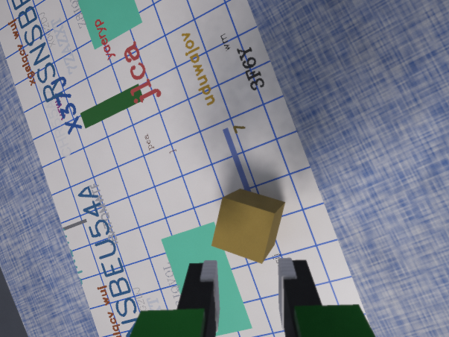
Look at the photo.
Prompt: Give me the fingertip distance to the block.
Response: ~0.051 m

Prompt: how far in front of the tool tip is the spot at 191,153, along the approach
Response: ~0.108 m

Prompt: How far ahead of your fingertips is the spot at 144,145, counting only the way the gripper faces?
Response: ~0.121 m

